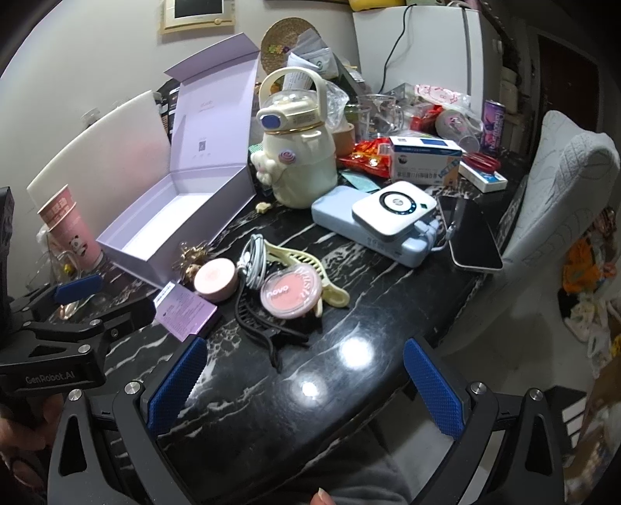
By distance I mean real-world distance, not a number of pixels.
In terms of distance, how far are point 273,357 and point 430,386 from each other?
0.424 ft

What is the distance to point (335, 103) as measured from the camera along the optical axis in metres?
0.331

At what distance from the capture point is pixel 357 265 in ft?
0.837

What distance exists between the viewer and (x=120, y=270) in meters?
0.324

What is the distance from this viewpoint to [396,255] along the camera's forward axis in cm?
24.0

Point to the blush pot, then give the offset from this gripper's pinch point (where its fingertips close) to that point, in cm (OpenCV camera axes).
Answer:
[291,293], offset (-1.3, -1.2, 7.6)

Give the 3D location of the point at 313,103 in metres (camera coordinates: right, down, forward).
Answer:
(0.009, -0.196, 0.243)

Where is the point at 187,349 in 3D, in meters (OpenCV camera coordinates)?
(-0.051, 0.036, 0.090)

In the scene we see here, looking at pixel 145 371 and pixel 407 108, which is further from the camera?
pixel 407 108

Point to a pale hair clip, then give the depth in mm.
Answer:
(330,291), 218 mm

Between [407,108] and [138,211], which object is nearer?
[138,211]

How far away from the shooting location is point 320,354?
0.194 m

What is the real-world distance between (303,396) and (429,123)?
0.641 meters

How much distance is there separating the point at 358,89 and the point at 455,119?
249mm

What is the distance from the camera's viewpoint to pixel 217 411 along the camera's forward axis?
0.166 m

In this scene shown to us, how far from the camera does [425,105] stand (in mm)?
459

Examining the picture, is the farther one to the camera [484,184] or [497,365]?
[497,365]

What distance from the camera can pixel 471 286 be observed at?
0.699 feet

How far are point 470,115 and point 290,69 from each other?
0.566 metres
